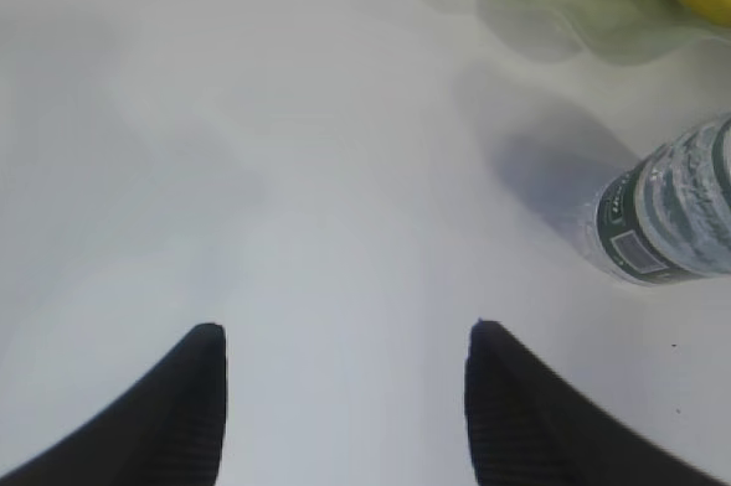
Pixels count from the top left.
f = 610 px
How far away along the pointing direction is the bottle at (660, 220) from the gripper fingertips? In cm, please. 12.1 centimeters
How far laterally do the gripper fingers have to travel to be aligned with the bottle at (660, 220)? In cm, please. Right by 12.4 centimeters
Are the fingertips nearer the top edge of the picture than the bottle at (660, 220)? No
